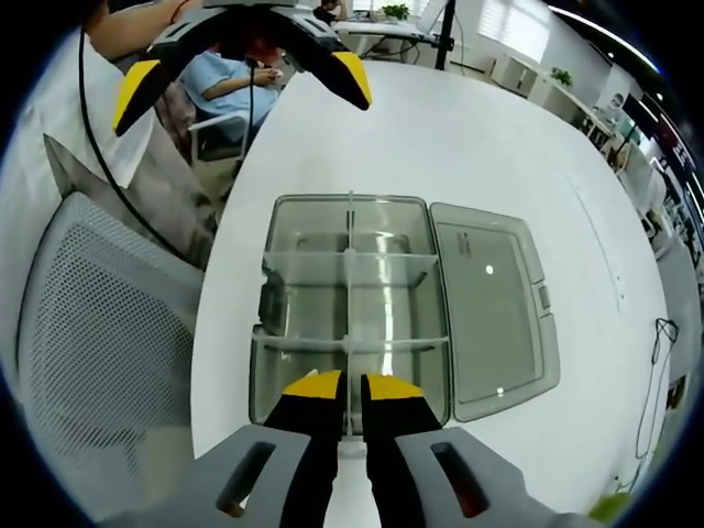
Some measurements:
Prompt: So how far is the spot at column 295, row 333 from the spot at column 405, row 151? I need it in cm. Digits only.
Response: 24.9

Prompt: How far into the scene is the spot at column 381, row 393, counting from the camera? I need it in cm. Digits only.
Response: 8.6

Prompt: How much depth separates the spot at column 398, row 261 from the spot at column 409, row 95? I need it in cm. Digits only.
Response: 20.0

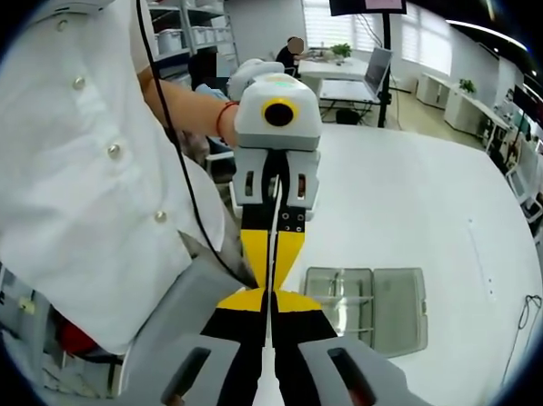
Prompt: So how far is the box at column 368, row 301 from the spot at column 296, row 290? I need it in cm. Digits only.
Response: 13.5

Prompt: How far into the scene is the box at column 368, row 301, counting from the camera? I need it in cm. Digits only.
Response: 26.6

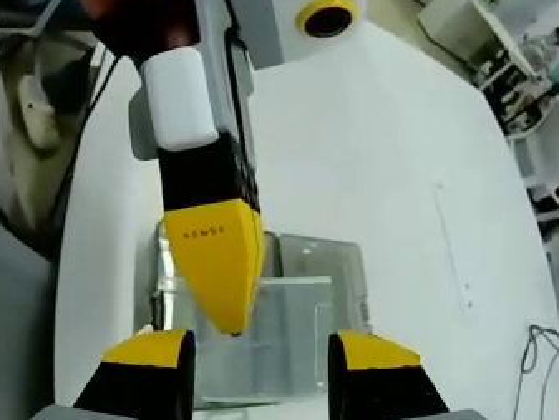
Prompt: So how far is the spot at column 110, row 190 from the spot at column 199, row 128? I need it in cm. Digits only.
Response: 25.1

Prompt: How far into the scene is the spot at column 432, row 288, counting from the camera? I need it in cm. Digits only.
Response: 49.9

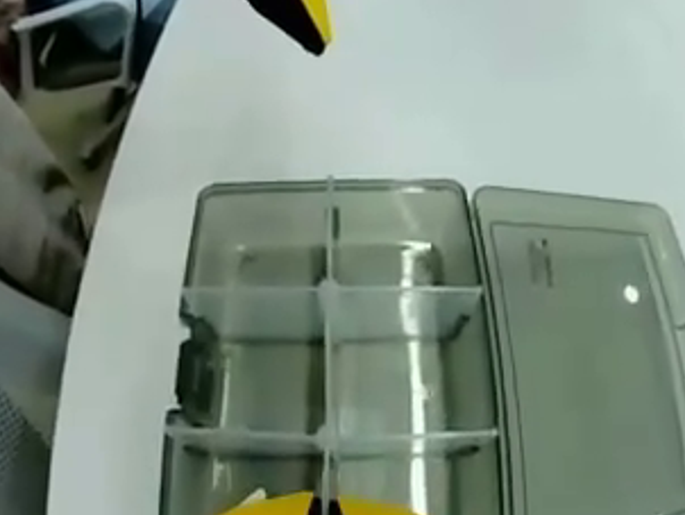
Prompt: So how far is the spot at column 334, row 359 from the spot at column 552, row 486? I need it in cm. Digits only.
Response: 10.9

Prompt: How far into the scene is the spot at column 407, row 209, counting from the camera? I need it in cm. Digits only.
Response: 21.3

